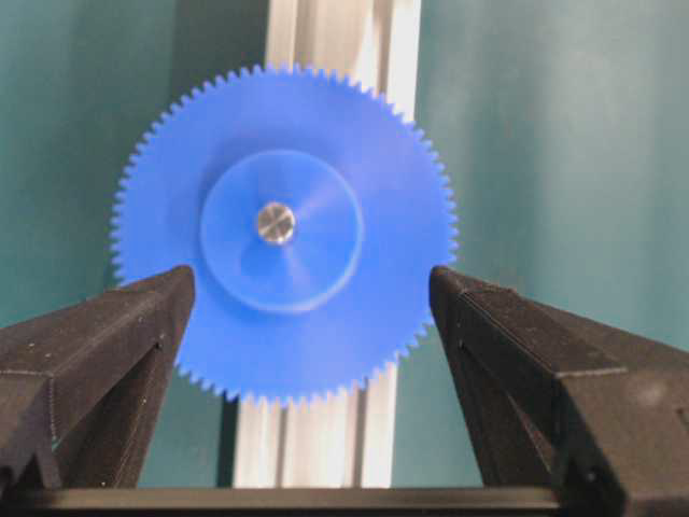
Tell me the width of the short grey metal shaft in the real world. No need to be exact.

~1 centimetre

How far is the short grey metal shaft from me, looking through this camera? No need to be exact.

~20 centimetres

